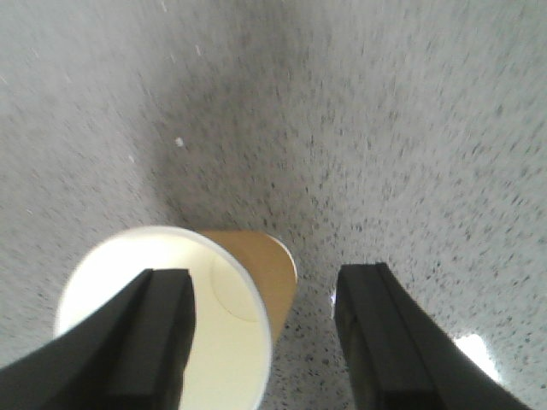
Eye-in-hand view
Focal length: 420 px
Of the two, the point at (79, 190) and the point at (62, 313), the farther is the point at (79, 190).
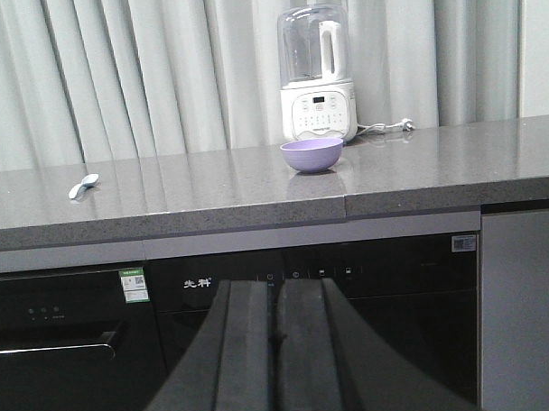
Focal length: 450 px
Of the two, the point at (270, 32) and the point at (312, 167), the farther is the point at (270, 32).
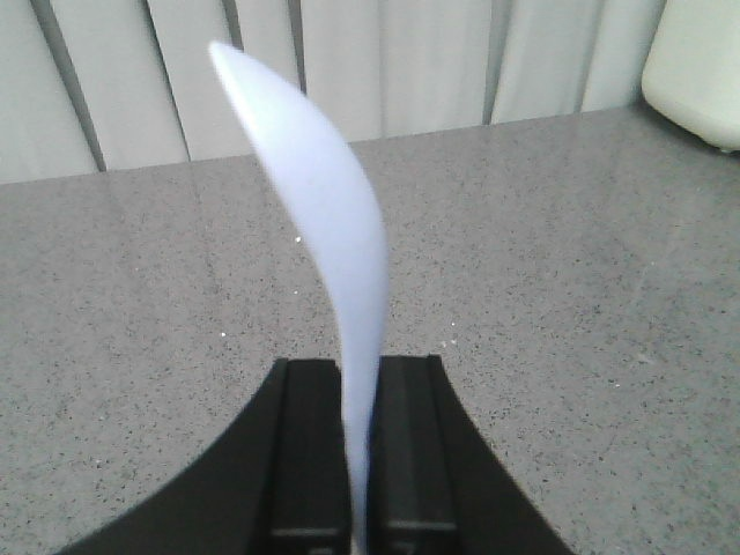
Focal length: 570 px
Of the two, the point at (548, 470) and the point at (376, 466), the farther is the point at (548, 470).
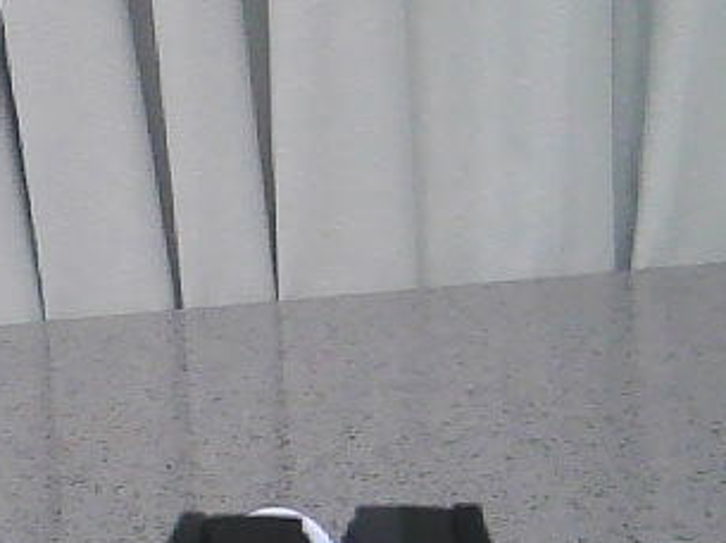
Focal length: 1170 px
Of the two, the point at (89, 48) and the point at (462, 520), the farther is the point at (89, 48).
